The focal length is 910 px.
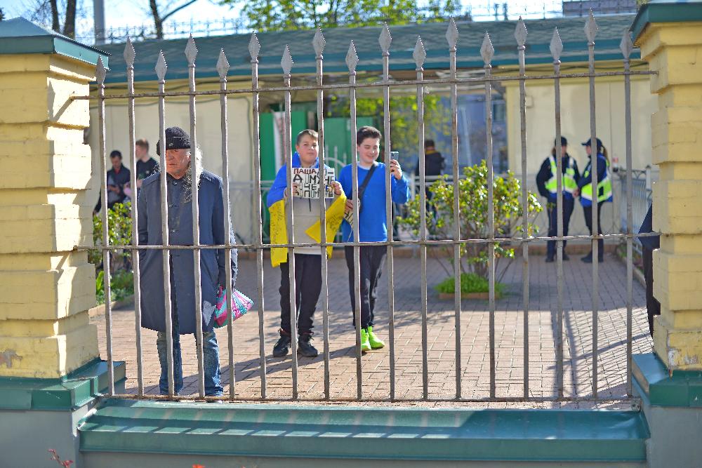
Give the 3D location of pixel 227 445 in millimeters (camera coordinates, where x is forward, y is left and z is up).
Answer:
(4461, 607, -1034)

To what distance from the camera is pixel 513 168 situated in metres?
15.7

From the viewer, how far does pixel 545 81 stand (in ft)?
51.3

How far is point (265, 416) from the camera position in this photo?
15.1 ft

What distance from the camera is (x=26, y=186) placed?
178 inches

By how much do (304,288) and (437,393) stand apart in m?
1.84

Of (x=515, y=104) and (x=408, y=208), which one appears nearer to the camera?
(x=408, y=208)

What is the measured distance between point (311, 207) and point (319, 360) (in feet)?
4.08

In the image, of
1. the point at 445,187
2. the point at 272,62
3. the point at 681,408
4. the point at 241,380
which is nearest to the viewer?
the point at 681,408

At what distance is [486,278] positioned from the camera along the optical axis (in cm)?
1123

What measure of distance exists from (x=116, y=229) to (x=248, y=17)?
15278mm

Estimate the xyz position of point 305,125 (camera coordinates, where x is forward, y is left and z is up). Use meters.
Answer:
(17.47, 0.87, 2.09)

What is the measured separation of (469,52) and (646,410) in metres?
10.7

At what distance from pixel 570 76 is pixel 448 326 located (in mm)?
4848

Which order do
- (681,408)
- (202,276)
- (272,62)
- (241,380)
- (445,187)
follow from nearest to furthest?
1. (681,408)
2. (202,276)
3. (241,380)
4. (445,187)
5. (272,62)

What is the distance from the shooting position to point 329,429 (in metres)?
4.41

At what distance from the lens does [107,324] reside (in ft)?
15.5

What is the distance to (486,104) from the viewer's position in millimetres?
4227

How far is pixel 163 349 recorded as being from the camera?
230 inches

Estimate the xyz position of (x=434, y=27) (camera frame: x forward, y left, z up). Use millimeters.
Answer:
(16016, -1462, 3627)

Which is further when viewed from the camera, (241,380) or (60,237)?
(241,380)

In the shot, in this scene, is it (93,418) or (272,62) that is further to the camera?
(272,62)

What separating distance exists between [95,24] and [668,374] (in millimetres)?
12864
